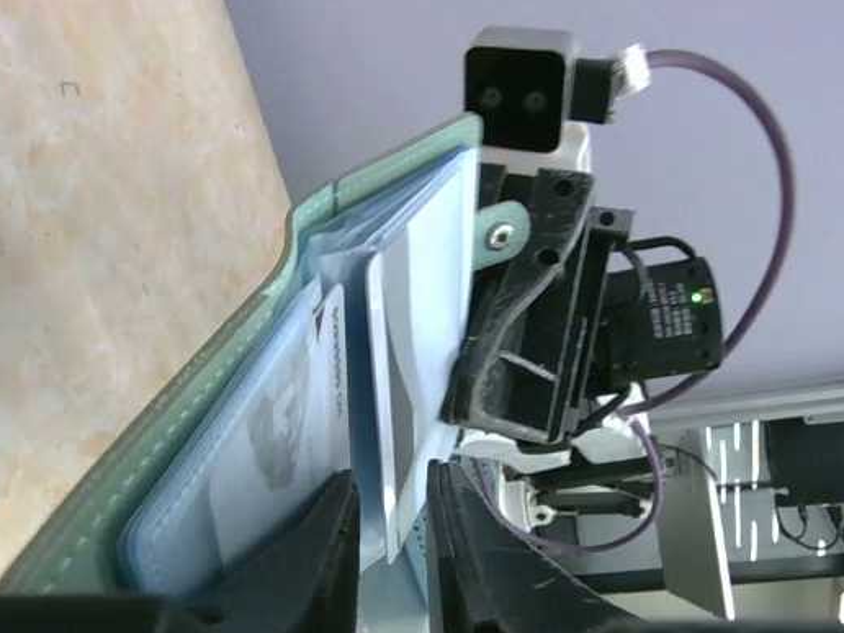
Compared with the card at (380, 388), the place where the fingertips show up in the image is lower.
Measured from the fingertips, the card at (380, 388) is 0.020 meters away.
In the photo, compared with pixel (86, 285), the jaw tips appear lower.
